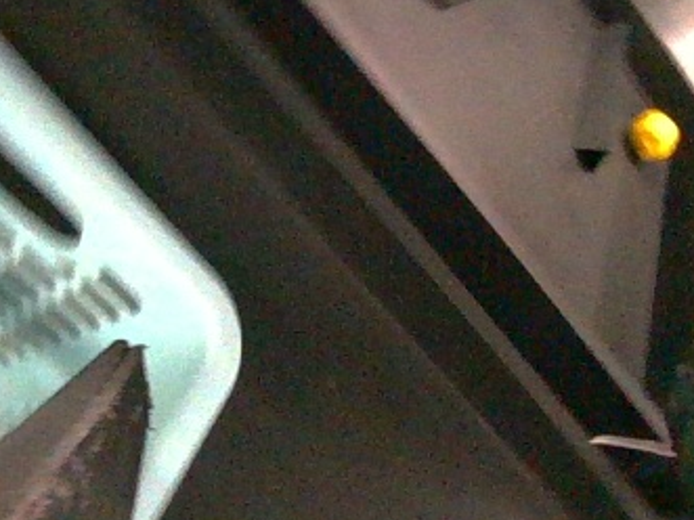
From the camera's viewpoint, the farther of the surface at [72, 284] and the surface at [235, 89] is the surface at [235, 89].
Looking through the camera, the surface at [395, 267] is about 72.4cm away.
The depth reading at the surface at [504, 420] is 81.1cm.
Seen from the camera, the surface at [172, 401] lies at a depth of 38.5cm.
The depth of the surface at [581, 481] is 83.4cm.
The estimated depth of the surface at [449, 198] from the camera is 79.4cm.
